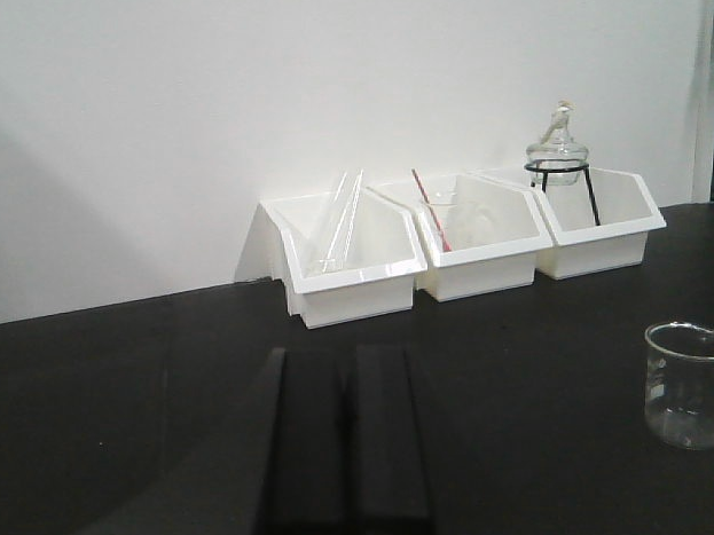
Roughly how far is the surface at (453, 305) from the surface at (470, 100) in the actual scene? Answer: 34.5 cm
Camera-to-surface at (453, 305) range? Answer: 66.7 cm
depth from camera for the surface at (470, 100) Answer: 84.0 cm
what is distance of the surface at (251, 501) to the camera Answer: 7.0 cm
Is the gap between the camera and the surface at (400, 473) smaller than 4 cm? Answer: no
